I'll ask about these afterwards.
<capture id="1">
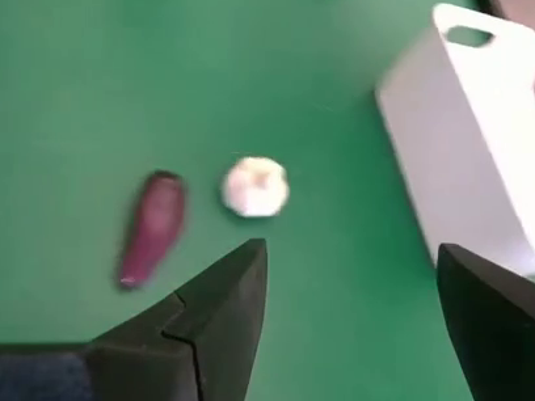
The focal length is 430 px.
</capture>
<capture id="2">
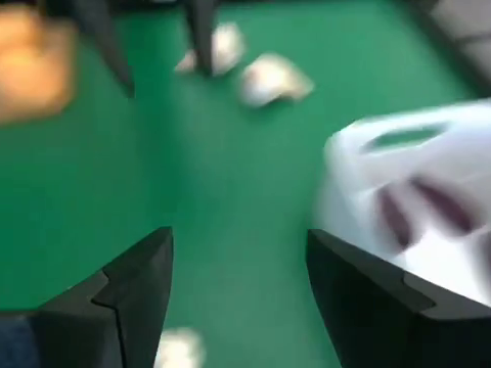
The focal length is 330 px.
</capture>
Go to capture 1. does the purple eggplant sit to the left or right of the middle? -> Left
